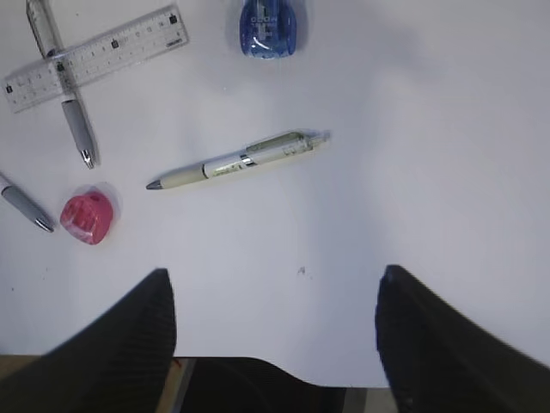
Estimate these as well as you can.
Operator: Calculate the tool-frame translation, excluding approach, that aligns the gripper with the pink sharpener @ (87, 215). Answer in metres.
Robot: left by 0.147 m, then down by 0.089 m
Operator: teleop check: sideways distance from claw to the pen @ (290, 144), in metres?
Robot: right by 0.016 m
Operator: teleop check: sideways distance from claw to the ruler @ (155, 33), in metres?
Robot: left by 0.082 m
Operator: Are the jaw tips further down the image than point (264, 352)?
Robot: no
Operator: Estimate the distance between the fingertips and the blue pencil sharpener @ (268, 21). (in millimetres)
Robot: roughly 204 mm
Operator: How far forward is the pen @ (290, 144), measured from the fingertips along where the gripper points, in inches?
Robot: roughly 7.2 in
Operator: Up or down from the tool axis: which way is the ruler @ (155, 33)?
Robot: up
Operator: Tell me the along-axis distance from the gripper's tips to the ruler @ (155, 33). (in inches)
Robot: roughly 9.4 in
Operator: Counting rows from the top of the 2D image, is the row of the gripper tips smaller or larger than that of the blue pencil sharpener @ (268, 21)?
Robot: larger
